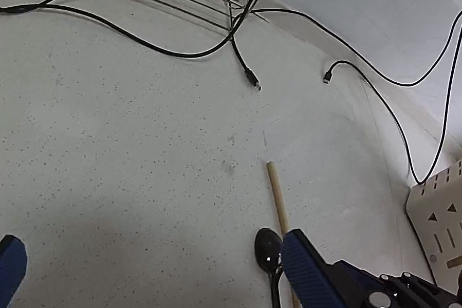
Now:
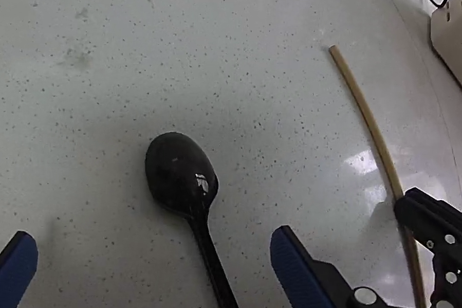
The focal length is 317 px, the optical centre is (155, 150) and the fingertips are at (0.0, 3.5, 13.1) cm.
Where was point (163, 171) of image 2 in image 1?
[262, 247]
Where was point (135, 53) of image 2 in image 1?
[256, 177]
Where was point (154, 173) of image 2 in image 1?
[258, 247]
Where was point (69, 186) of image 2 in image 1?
[216, 242]
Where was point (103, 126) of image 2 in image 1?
[237, 214]
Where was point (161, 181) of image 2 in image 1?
[261, 253]
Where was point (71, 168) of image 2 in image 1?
[219, 232]
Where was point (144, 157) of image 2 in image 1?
[254, 237]
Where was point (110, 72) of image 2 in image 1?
[244, 183]
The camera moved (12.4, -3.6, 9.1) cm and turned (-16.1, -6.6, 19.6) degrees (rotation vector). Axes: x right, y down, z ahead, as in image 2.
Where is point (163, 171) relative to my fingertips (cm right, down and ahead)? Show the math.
Match in image 1: (262, 247)
Lens distortion: too large to triangulate
Depth ≈ 14.1 cm
Right of the camera = (x - centre x) × depth / focal length = (163 - 155) × 14.1 / 317 = 0.4 cm
Down from the camera = (y - centre y) × depth / focal length = (171 - 150) × 14.1 / 317 = 0.9 cm
From the fingertips = (right, down, depth) - fingertips = (0.4, 0.9, 14.1) - (0.0, 3.5, 13.1) = (0.4, -2.6, 1.0) cm
Would the fingertips close on that exact spot? no
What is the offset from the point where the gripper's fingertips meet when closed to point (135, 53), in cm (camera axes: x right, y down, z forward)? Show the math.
Match in image 1: (256, 177)
Lens distortion: small
Corrected for the turn = (256, 177) rotated by (16.1, 6.6, -19.6) degrees = (289, 43)
Shift in x = 289 - 135 = 154 px
Pixels from centre = 289 - 155 = 134 px
Depth = (focal length × move right - pixels from centre × move ahead) / shift = (317 × 12.4 - 134 × 9.1) / 154 = (3930.8 - 1219.4) / 154 = 2711.4 / 154 = 17.6 cm
Right of the camera ≈ -1.1 cm
Down from the camera ≈ -5.6 cm
From the fingertips = (right, down, depth) - fingertips = (-1.1, -5.6, 17.6) - (0.0, 3.5, 13.1) = (-1.1, -9.1, 4.5) cm
Would the fingertips close on that exact spot? no
